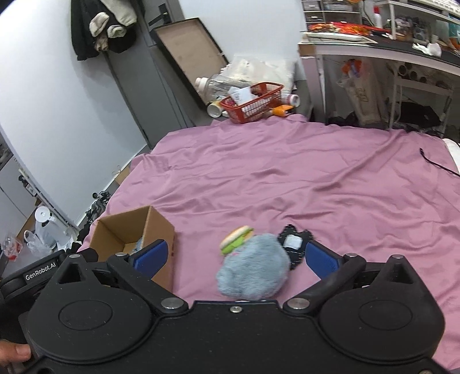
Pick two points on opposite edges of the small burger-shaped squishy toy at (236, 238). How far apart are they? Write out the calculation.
Real size ≈ 5.8 cm
Opposite edges: (220, 251), (250, 227)
Apparent size = sqrt((250 - 220)^2 + (251 - 227)^2) = 38 px
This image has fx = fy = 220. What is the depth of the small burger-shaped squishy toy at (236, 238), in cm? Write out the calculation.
Distance = focal length * real size / apparent size = 220 * 5.8 / 38 = 33.6 cm
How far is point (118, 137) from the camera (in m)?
1.419
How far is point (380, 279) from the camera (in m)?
0.063
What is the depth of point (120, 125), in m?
1.409
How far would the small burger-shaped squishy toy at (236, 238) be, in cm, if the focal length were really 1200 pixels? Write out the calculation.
Distance = focal length * real size / apparent size = 1200 * 5.8 / 38 = 183.2 cm
